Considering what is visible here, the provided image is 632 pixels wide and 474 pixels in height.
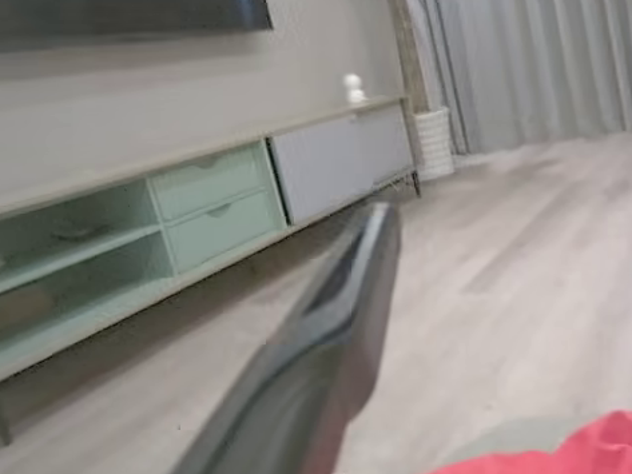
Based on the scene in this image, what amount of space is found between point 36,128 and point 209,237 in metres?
0.574

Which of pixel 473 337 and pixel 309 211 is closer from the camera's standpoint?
pixel 473 337

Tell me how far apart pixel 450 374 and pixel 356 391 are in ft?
4.394

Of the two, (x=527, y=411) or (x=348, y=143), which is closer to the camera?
(x=527, y=411)

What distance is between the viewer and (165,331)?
2198 millimetres

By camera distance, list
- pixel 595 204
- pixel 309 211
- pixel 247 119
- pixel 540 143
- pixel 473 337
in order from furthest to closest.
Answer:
pixel 540 143
pixel 247 119
pixel 309 211
pixel 595 204
pixel 473 337

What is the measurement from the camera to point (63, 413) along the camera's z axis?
1.808m

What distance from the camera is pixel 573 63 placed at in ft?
11.512

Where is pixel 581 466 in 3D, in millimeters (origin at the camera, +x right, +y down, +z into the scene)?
(152, 138, 370)

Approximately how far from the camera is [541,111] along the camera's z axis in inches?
145.93

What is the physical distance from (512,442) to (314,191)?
205.2cm

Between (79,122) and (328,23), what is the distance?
1394 millimetres

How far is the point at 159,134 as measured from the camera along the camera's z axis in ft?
8.161

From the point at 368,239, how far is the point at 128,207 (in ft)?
6.715

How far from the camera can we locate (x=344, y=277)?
88 millimetres

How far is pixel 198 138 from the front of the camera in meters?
2.620

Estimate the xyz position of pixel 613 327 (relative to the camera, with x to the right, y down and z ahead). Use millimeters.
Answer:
(625, 206, 1319)

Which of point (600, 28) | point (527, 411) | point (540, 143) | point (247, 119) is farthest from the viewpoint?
point (540, 143)

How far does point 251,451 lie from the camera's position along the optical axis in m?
0.071

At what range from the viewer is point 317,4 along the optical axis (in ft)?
10.410

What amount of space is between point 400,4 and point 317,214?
1.417m

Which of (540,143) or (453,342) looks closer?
(453,342)

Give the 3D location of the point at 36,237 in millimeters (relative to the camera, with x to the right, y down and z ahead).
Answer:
(-745, -9, 2114)
